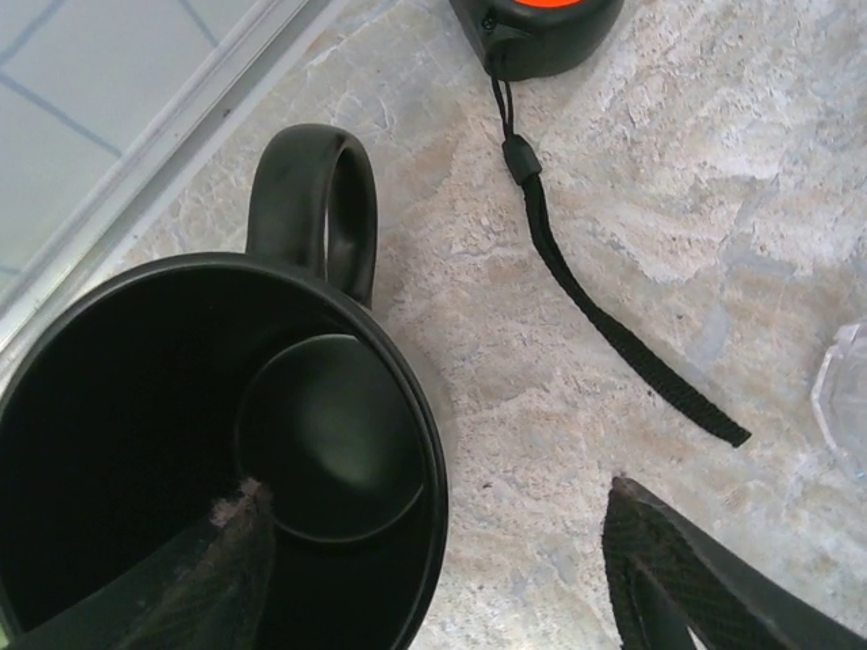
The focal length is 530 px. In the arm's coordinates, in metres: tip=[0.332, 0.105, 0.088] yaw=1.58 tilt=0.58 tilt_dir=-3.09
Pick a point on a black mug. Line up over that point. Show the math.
Black mug: pixel (203, 447)
Spot straight below the gripper: (439, 510)
Gap right in the image: about -0.070 m
Gap up in the image: about 0.004 m
Image right, in the arm's axes = (cos(yaw), sin(yaw)) = (cos(1.58), sin(1.58)) = (-0.009, 1.000)
Image up, in the arm's axes = (-sin(yaw), cos(yaw)) = (-1.000, -0.009)
Move = gap right * image right + gap up * image up = -0.070 * (-0.009, 1.000) + 0.004 * (-1.000, -0.009) = (-0.003, -0.070) m
Target = tip + move = (0.332, 0.105) + (-0.003, -0.070) = (0.329, 0.035) m
Length of the move = sqrt((-0.003)^2 + (-0.070)^2) = 0.070 m
Lined up to begin with (within 0.02 m)? 0.070 >= 0.02, so no
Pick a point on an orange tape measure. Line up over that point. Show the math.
Orange tape measure: pixel (535, 27)
Spot straight below the gripper: (439, 510)
Gap right in the image: about 0.029 m
Gap up in the image: about 0.130 m
Image right, in the arm's axes = (cos(yaw), sin(yaw)) = (cos(1.58), sin(1.58)) = (-0.009, 1.000)
Image up, in the arm's axes = (-sin(yaw), cos(yaw)) = (-1.000, -0.009)
Move = gap right * image right + gap up * image up = 0.029 * (-0.009, 1.000) + 0.130 * (-1.000, -0.009) = (-0.130, 0.028) m
Target = tip + move = (0.332, 0.105) + (-0.130, 0.028) = (0.202, 0.133) m
Length of the move = sqrt((-0.130)^2 + 0.028^2) = 0.133 m
Lined up to begin with (within 0.02 m)? 0.133 >= 0.02, so no
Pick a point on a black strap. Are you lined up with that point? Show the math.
Black strap: pixel (610, 325)
Spot straight below the gripper: (439, 510)
Gap right in the image: about 0.055 m
Gap up in the image: about 0.041 m
Image right, in the arm's axes = (cos(yaw), sin(yaw)) = (cos(1.58), sin(1.58)) = (-0.009, 1.000)
Image up, in the arm's axes = (-sin(yaw), cos(yaw)) = (-1.000, -0.009)
Move = gap right * image right + gap up * image up = 0.055 * (-0.009, 1.000) + 0.041 * (-1.000, -0.009) = (-0.041, 0.055) m
Target = tip + move = (0.332, 0.105) + (-0.041, 0.055) = (0.291, 0.160) m
Length of the move = sqrt((-0.041)^2 + 0.055^2) = 0.069 m
Lined up (within 0.02 m)? 0.069 >= 0.02, so no
